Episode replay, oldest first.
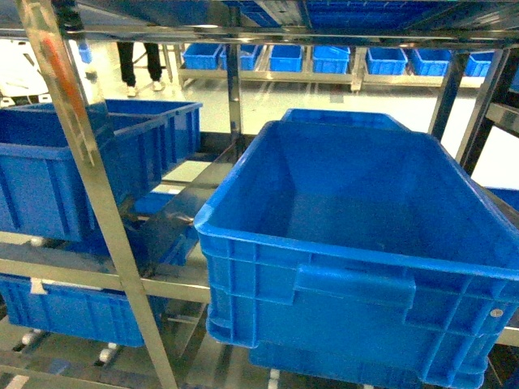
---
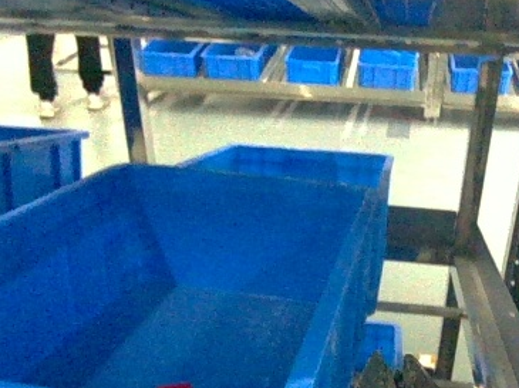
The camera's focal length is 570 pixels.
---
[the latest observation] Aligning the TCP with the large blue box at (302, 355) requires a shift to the left.
